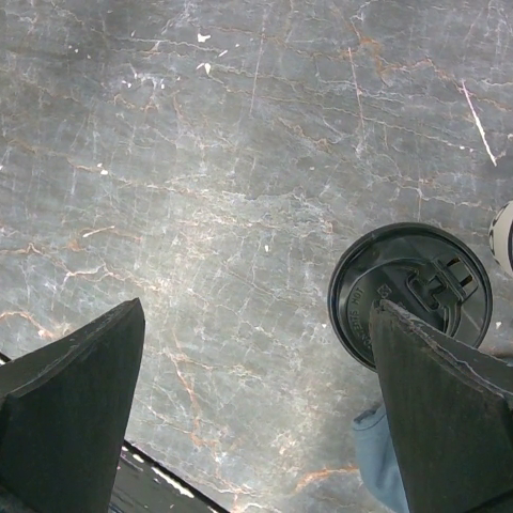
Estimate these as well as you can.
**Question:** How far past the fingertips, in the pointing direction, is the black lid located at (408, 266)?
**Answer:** About 71 mm

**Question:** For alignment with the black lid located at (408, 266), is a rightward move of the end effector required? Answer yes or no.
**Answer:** Yes

